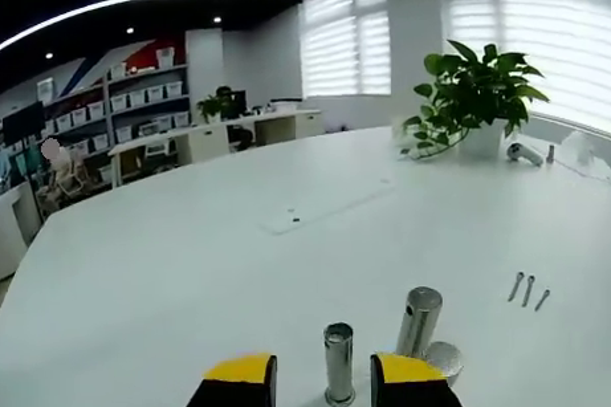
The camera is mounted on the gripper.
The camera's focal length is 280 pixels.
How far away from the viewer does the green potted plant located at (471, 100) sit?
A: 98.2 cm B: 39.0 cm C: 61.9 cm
C: 61.9 cm
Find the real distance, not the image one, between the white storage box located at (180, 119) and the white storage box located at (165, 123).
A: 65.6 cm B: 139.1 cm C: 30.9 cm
C: 30.9 cm
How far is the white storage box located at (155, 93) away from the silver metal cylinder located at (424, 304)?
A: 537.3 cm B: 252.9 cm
A: 537.3 cm
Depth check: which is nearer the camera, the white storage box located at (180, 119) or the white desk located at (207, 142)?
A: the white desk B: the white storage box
A: the white desk
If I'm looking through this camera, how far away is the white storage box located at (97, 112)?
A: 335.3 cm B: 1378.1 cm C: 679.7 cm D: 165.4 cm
A: 335.3 cm
